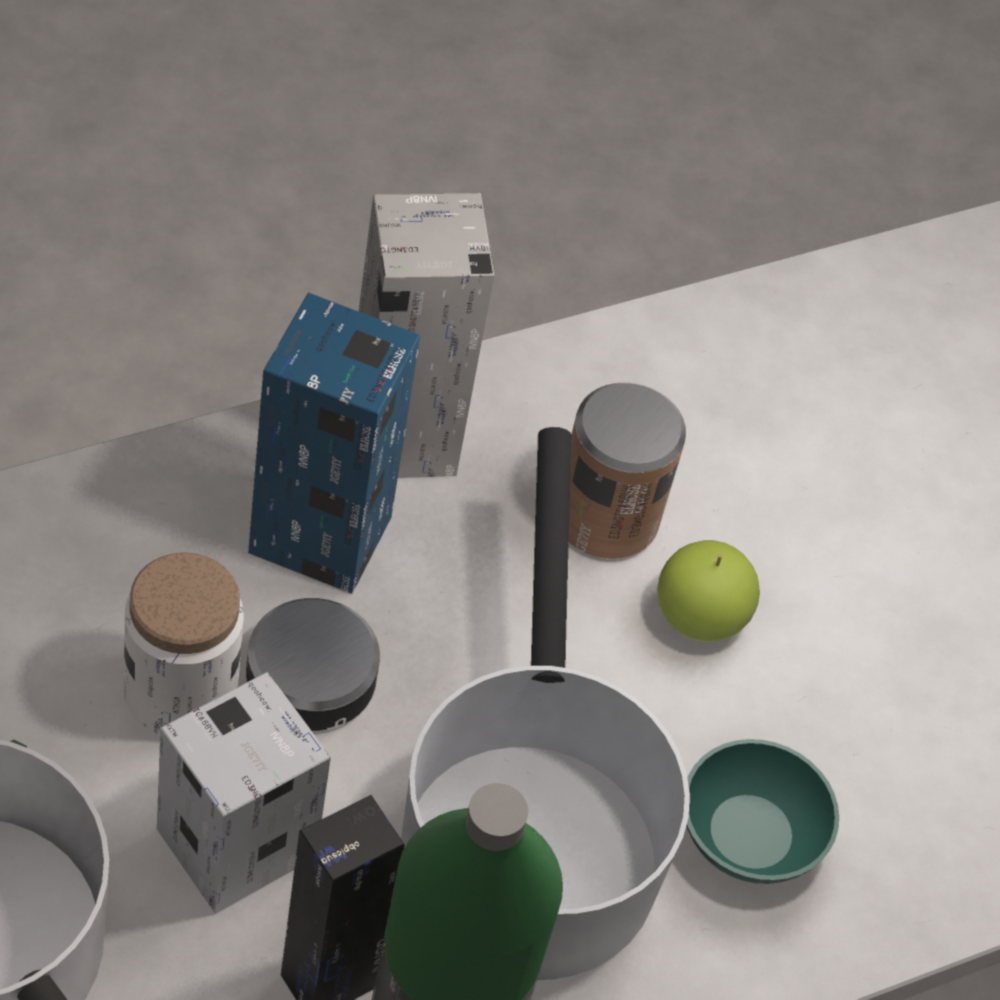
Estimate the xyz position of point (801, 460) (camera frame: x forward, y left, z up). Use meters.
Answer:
(1.868, -0.214, 0.028)

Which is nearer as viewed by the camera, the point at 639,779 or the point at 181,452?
the point at 639,779

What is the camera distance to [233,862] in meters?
1.565

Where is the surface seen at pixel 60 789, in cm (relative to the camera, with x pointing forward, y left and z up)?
(155.8, 26.1, -17.2)

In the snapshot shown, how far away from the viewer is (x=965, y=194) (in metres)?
2.938

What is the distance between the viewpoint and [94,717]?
167.7cm

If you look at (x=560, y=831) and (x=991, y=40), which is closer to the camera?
(x=560, y=831)

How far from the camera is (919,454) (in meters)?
1.885

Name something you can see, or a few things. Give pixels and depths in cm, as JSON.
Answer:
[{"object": "bowl", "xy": [761, 811], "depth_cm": 169.3}]

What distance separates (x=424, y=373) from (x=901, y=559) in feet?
1.206

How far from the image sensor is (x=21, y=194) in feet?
9.080

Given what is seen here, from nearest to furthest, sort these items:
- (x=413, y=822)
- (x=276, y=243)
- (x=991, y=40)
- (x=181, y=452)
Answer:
(x=413, y=822) → (x=181, y=452) → (x=276, y=243) → (x=991, y=40)

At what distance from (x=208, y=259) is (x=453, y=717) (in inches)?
47.92

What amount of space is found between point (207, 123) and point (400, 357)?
1305mm

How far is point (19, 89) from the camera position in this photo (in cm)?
285.4

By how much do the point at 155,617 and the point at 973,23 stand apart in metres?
1.810

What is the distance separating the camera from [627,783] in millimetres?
1680

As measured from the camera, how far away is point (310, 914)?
148.4 cm
